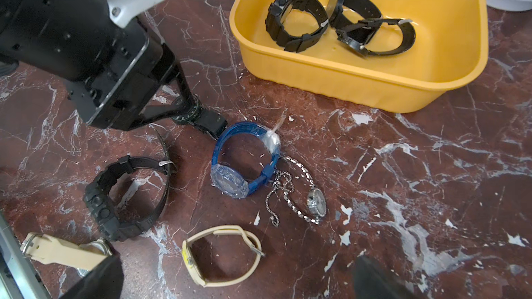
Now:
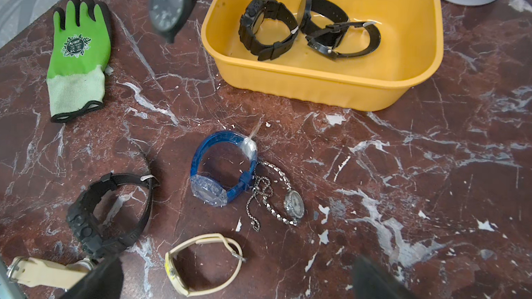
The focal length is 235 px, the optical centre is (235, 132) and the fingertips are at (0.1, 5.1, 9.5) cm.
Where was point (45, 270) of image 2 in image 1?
[59, 248]
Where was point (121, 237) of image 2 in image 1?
[138, 221]
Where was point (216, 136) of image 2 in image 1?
[238, 126]
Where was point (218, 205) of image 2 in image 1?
[237, 197]
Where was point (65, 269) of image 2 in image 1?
[79, 249]
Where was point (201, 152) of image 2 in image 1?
[221, 142]
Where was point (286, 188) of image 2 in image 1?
[308, 185]
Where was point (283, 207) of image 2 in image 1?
[304, 205]
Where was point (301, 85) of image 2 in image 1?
[330, 80]
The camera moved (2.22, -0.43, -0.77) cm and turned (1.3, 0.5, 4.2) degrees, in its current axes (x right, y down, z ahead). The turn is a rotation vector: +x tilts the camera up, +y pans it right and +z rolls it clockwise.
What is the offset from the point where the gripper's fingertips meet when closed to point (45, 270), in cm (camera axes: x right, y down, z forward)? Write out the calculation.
Same point in image 1: (59, 248)
Lens distortion: small
With the camera's turn undone = (59, 248) rotated by (-1.3, -0.5, -4.2) degrees = (63, 268)
Shift in x = 63 - 45 = 18 px
Pixels from centre = 63 - 235 = -172 px
Depth = (focal length × move right - pixels from centre × move ahead) / shift = (235 × 2.22 - (-172) × (-0.77)) / 18 = (521.7 - 132.44) / 18 = 389.26 / 18 = 21.6 cm
Right of the camera ≈ -17.5 cm
Down from the camera ≈ 11.8 cm
From the fingertips = (right, down, depth) - fingertips = (-17.5, 11.8, 21.6) - (0.1, 5.1, 9.5) = (-17.6, 6.7, 12.1) cm
Would closing now pinch that exact spot? no
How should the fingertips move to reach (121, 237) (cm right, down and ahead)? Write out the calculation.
Same point in image 1: (138, 221)
Lens distortion: small
With the camera's turn undone = (138, 221) rotated by (-1.3, -0.5, -4.2) degrees = (142, 235)
Shift in x = 142 - 121 = 21 px
Pixels from centre = 142 - 235 = -93 px
Depth = (focal length × move right - pixels from centre × move ahead) / shift = (235 × 2.22 - (-93) × (-0.77)) / 21 = (521.7 - 71.61) / 21 = 450.09 / 21 = 21.4 cm
Right of the camera ≈ -10.3 cm
Down from the camera ≈ 8.9 cm
From the fingertips = (right, down, depth) - fingertips = (-10.3, 8.9, 21.4) - (0.1, 5.1, 9.5) = (-10.4, 3.8, 11.9) cm
Would closing now pinch that exact spot? no
